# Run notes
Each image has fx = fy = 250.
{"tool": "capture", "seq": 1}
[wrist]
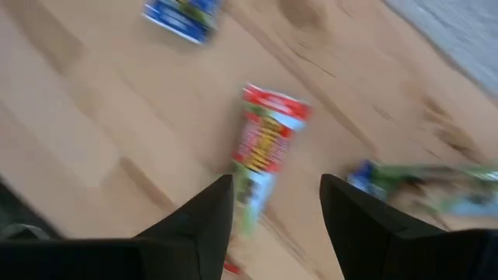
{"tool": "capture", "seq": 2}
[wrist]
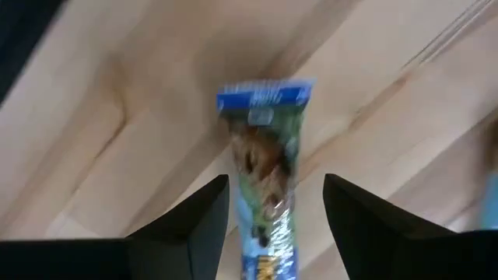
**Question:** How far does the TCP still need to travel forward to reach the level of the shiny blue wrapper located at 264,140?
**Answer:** Around 1.4 cm.

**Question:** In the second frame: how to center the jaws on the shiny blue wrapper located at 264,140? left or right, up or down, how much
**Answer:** 0.5 cm to the left and 1.5 cm up.

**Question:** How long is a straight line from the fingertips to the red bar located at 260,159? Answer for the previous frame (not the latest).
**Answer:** Around 5.1 cm.

